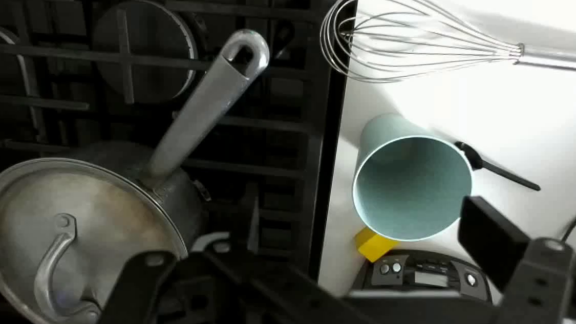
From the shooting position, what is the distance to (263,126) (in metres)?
0.37

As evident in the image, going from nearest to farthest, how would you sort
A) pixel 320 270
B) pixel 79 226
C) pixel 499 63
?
pixel 79 226 < pixel 499 63 < pixel 320 270

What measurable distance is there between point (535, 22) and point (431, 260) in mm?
262

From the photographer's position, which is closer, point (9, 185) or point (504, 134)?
point (9, 185)

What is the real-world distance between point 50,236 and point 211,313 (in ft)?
0.88

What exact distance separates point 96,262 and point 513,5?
431mm

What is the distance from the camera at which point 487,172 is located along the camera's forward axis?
1.335 feet

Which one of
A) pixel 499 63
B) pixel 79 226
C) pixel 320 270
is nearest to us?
pixel 79 226

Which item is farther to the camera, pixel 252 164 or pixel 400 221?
pixel 252 164

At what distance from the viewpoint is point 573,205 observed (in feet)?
1.35

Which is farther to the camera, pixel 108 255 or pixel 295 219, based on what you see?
pixel 295 219

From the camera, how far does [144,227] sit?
31.1 centimetres

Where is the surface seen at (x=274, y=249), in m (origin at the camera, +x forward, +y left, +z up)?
(0.448, 0.016, -0.104)

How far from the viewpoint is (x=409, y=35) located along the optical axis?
1.179 ft

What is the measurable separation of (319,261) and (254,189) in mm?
125

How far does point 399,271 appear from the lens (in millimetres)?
423

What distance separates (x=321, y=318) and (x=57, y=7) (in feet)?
1.39

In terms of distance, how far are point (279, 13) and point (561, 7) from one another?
25.3 centimetres

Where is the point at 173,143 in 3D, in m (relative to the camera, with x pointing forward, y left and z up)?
(0.291, 0.088, 0.014)

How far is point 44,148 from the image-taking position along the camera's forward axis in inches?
16.02

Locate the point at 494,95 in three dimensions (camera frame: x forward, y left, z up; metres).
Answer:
(0.375, -0.206, 0.066)

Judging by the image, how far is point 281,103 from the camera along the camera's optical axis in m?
0.40

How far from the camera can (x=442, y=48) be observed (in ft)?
1.18
